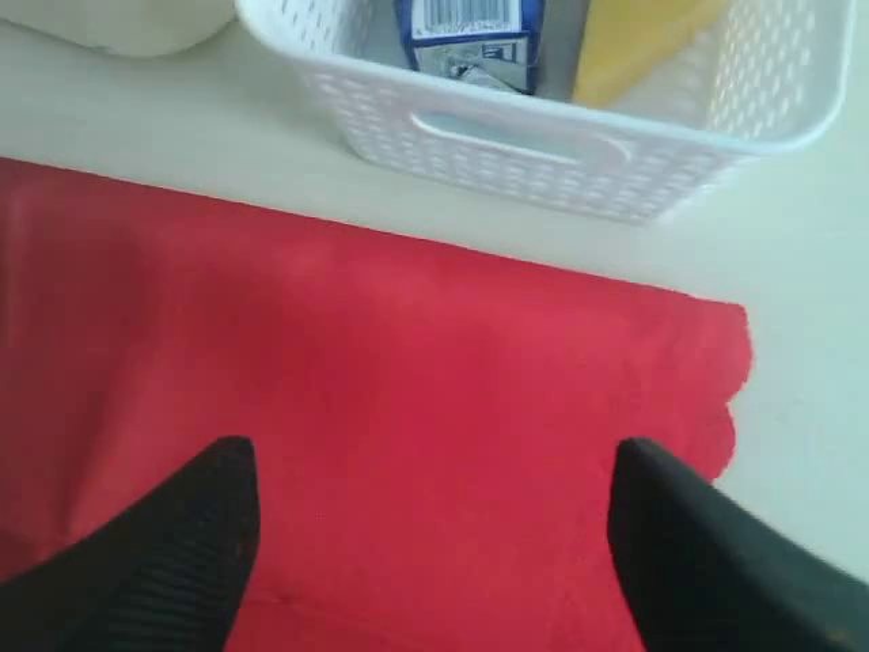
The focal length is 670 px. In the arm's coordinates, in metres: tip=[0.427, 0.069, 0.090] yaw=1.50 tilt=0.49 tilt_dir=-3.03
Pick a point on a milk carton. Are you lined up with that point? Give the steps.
Milk carton: at (469, 33)
Spot straight below the gripper: (461, 440)
Error right in the image ~ 0.002 m
Error up in the image ~ 0.124 m
Image right, in the arm's axes = (cos(yaw), sin(yaw)) = (cos(1.50), sin(1.50)) = (0.071, 0.997)
Image up, in the arm's axes = (-sin(yaw), cos(yaw)) = (-0.997, 0.071)
Move = error right * image right + error up * image up = 0.002 * (0.071, 0.997) + 0.124 * (-0.997, 0.071) = (-0.123, 0.011) m
Target = tip + move = (0.427, 0.069) + (-0.123, 0.011) = (0.304, 0.080) m
Length of the move = sqrt((-0.123)**2 + 0.011**2) = 0.123 m
Lined up (within 0.02 m)? 0.123 >= 0.02, so no
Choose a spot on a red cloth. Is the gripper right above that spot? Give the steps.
Red cloth: at (408, 353)
Spot straight below the gripper: (461, 440)
Error right in the image ~ -0.018 m
Error up in the image ~ 0.029 m
Image right, in the arm's axes = (cos(yaw), sin(yaw)) = (cos(1.50), sin(1.50)) = (0.071, 0.997)
Image up, in the arm's axes = (-sin(yaw), cos(yaw)) = (-0.997, 0.071)
Move = error right * image right + error up * image up = -0.018 * (0.071, 0.997) + 0.029 * (-0.997, 0.071) = (-0.030, -0.016) m
Target = tip + move = (0.427, 0.069) + (-0.030, -0.016) = (0.397, 0.053) m
Length of the move = sqrt((-0.030)**2 + (-0.016)**2) = 0.034 m
Lined up (within 0.02 m)? 0.034 >= 0.02, so no
